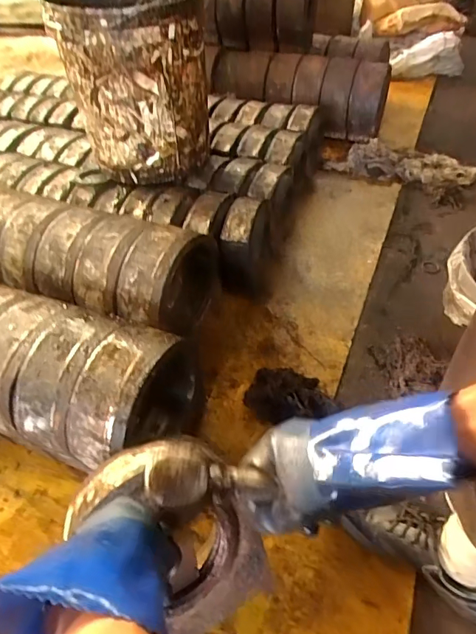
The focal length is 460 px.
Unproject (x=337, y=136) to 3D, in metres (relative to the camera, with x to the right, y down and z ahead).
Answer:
(0.340, -0.617, 1.552)

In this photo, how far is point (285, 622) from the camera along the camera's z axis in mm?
623

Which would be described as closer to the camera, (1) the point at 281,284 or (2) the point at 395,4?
(1) the point at 281,284

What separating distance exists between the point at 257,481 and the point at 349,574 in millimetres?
379

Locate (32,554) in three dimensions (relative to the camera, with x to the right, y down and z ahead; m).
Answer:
(-0.304, 0.353, 0.703)

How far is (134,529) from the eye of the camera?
36.3 centimetres

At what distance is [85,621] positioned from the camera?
0.861 ft

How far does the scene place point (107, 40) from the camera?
790mm

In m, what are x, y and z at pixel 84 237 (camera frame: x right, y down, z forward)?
(-0.276, -0.143, 0.841)

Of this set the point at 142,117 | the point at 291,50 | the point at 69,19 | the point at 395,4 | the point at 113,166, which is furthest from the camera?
the point at 395,4

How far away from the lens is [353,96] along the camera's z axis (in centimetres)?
138.7

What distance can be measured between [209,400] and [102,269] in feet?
1.01

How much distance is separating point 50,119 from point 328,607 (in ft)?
4.28

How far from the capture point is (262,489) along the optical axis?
14.95 inches

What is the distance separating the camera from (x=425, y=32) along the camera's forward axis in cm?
186.2

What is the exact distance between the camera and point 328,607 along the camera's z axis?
0.63 meters

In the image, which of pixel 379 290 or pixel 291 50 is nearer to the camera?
pixel 379 290

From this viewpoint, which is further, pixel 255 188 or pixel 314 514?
pixel 255 188

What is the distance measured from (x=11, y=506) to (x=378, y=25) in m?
2.10

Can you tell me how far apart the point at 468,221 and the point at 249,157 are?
0.62m

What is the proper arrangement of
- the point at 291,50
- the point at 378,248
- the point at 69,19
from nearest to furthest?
1. the point at 69,19
2. the point at 378,248
3. the point at 291,50

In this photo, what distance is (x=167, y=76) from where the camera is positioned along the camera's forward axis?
2.835ft

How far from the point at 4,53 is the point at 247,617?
2.38 m
